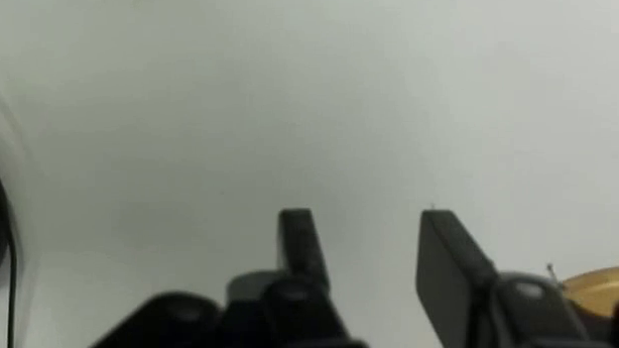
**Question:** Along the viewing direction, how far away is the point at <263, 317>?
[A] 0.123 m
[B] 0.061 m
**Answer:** [A]

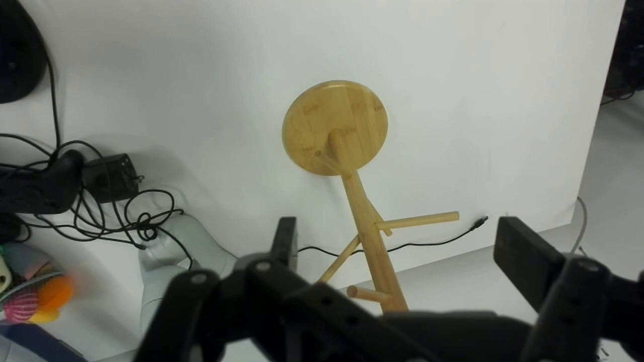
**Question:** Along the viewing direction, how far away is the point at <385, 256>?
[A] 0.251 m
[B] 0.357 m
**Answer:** [B]

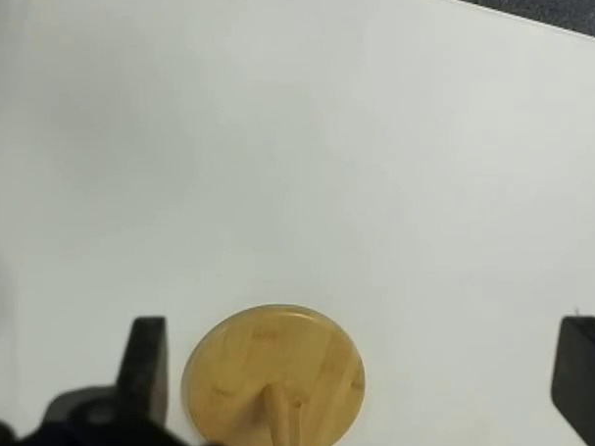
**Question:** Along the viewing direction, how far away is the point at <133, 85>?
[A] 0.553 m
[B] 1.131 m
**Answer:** [A]

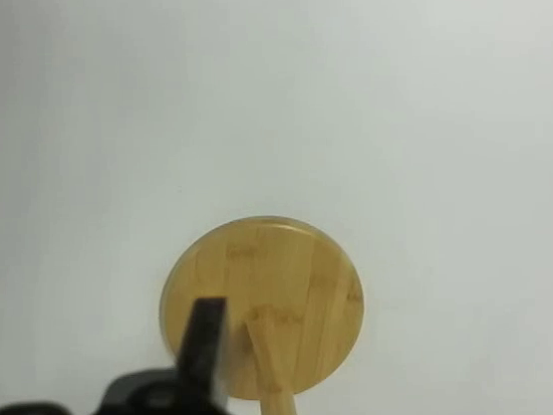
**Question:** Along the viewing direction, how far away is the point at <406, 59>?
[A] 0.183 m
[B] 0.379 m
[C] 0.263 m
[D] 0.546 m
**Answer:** [D]

